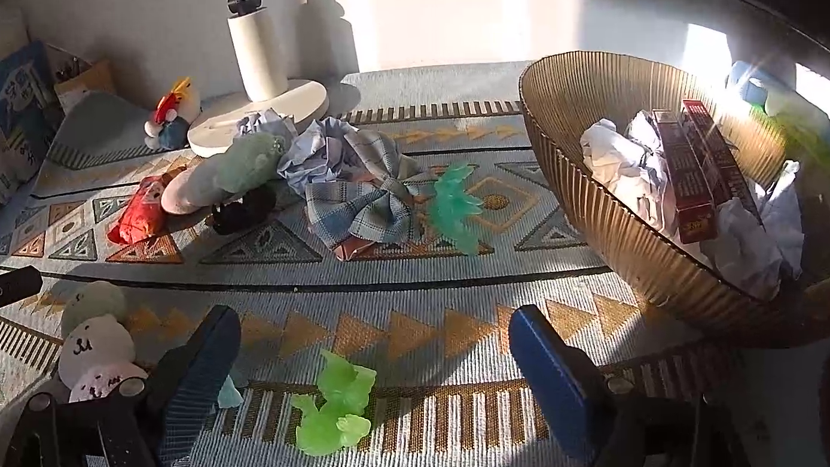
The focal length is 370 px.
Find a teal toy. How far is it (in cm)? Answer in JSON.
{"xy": [455, 206], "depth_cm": 18.1}
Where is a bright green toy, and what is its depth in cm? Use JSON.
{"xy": [336, 404], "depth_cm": 13.4}
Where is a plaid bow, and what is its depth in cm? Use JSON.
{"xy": [360, 203], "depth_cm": 19.9}
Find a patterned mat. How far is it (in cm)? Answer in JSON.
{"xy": [488, 359], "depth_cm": 15.3}
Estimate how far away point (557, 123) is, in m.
0.226
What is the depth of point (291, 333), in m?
0.179
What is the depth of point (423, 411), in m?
0.139
